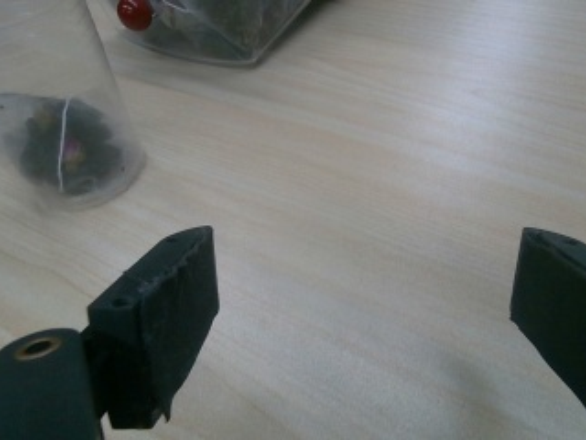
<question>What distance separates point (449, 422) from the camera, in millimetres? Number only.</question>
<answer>106</answer>
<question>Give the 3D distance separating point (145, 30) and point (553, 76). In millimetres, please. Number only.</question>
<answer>234</answer>
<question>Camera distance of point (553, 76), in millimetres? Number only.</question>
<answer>206</answer>
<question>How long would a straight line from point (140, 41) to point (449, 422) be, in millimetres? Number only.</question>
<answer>266</answer>
